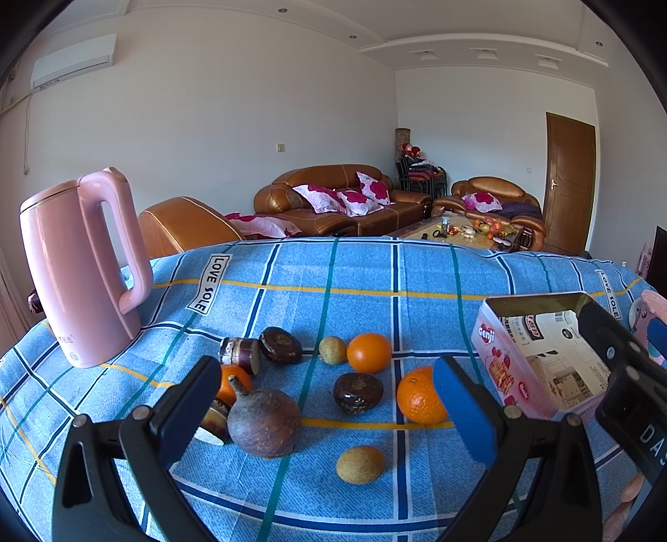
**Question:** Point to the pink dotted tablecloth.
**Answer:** Not visible.

**Question:** Can you estimate how far the surface at (453, 394) is from the surface at (367, 294)? Roughly is fine. Say it as you would aloud.
**Answer:** Twenty-one centimetres.

**Question:** Point to the blue plaid cloth.
**Answer:** (355, 275)

